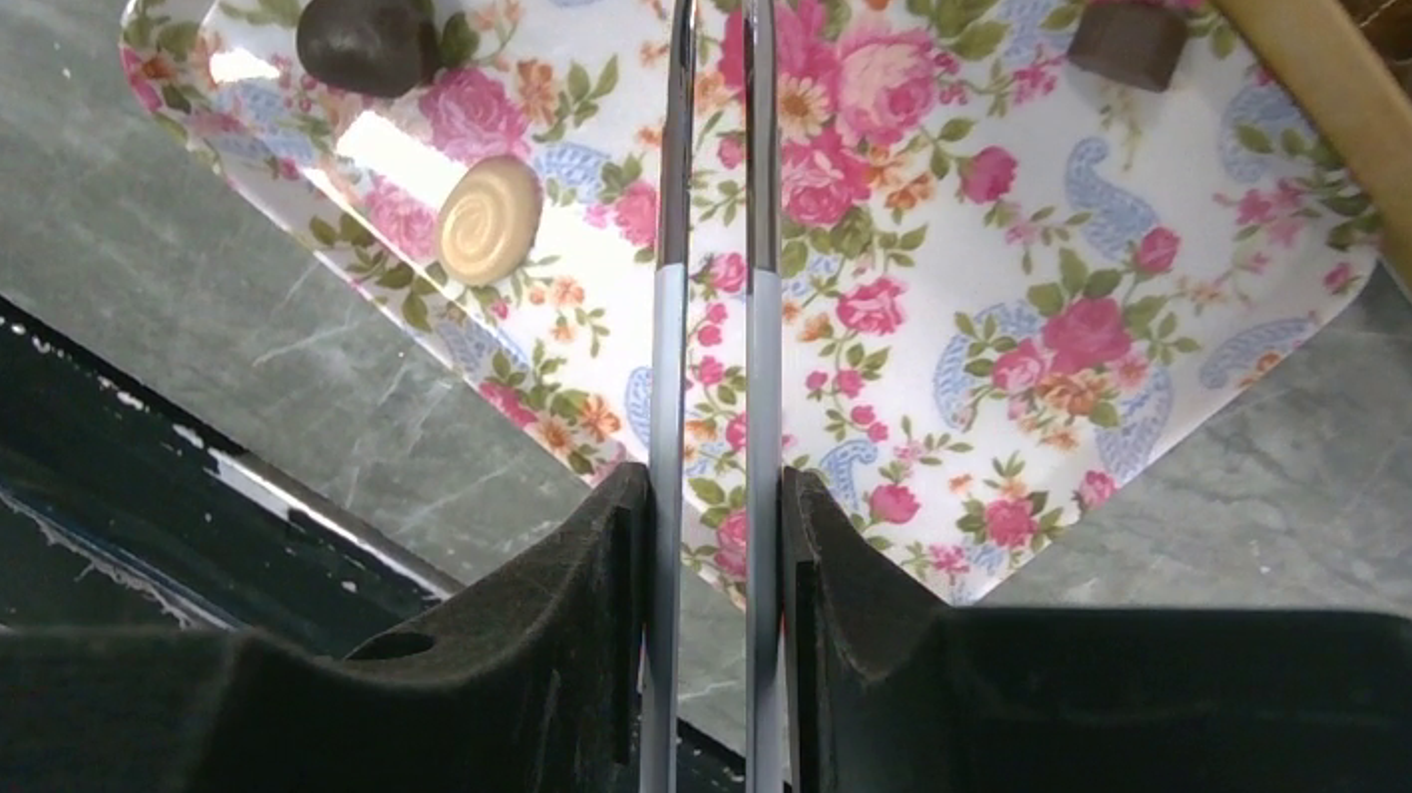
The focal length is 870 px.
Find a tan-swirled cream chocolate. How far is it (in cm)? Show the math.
Pixel: (489, 220)
Edges: (467, 284), (510, 157)
Span in pixels = √((510 - 467)² + (284 - 157)²) = 134 px
True span ≈ 3.8 cm
Distance = focal length × true span / span in pixels = 870 × 3.8 / 134 = 24.7 cm
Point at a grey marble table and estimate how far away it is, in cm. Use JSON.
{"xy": [36, 244], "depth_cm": 27.3}
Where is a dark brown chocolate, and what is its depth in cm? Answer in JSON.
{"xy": [361, 32], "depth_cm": 21.9}
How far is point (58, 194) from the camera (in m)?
0.267
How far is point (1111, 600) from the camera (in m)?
0.293
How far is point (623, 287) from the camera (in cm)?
26.1
